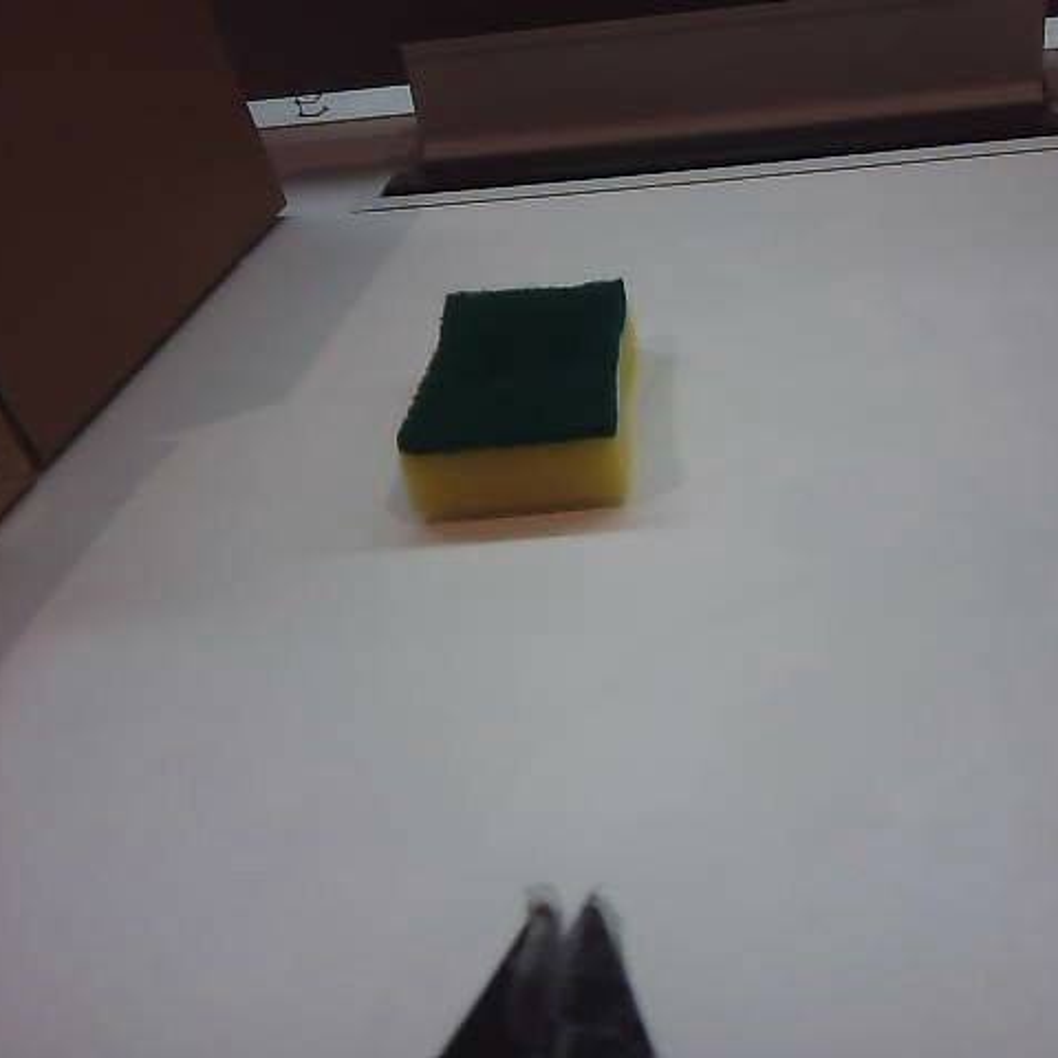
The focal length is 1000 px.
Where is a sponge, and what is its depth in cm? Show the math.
Location: (514, 424)
Edge pixels: (410, 409), (626, 392)
Span in pixels = √((626 - 410)² + (409 - 392)²) = 217 px
Actual span ≈ 7.0 cm
Depth = focal length × actual span / span in pixels = 1000 × 7.0 / 217 = 32.3 cm
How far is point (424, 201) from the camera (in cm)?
54.8
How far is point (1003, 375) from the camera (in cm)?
35.7
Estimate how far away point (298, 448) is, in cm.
37.2
